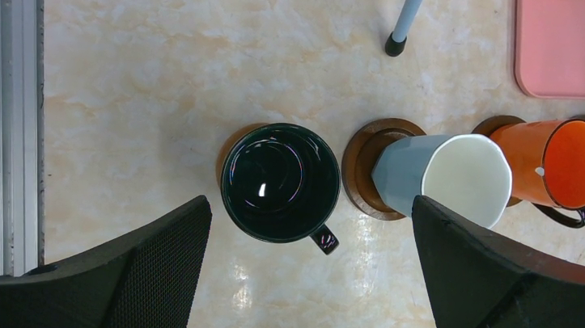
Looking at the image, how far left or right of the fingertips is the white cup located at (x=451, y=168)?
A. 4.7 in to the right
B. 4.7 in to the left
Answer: A.
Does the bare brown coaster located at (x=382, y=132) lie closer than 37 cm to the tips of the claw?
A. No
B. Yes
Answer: B.
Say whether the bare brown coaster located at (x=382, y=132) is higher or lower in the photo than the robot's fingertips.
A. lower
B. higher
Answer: B.
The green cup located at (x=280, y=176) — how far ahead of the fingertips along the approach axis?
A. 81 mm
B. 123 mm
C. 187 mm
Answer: B.
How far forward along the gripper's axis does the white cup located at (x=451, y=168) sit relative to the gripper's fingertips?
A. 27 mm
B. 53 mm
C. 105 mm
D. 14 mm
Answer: C.
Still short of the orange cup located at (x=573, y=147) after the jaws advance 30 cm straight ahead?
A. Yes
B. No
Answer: B.
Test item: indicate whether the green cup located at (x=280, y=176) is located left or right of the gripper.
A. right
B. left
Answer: B.
